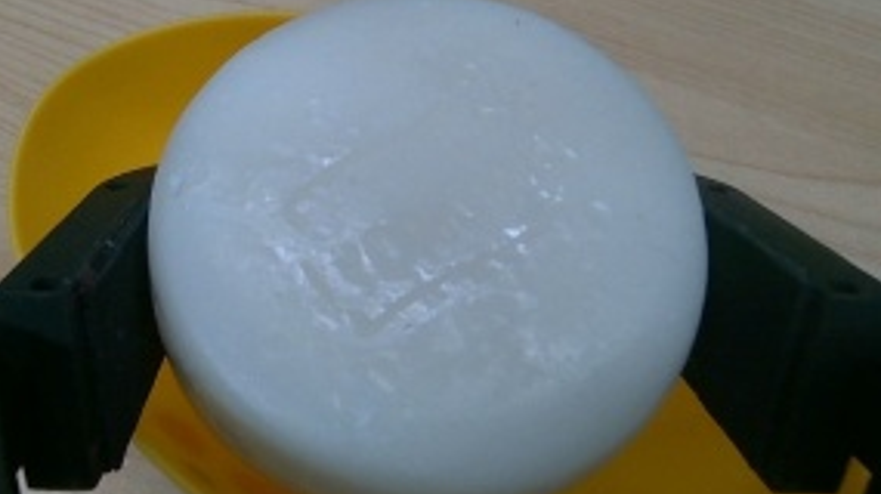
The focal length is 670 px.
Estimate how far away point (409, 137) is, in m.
0.076
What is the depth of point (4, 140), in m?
0.172
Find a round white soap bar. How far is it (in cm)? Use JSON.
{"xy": [428, 245], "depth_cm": 7.2}
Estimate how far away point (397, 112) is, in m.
0.077
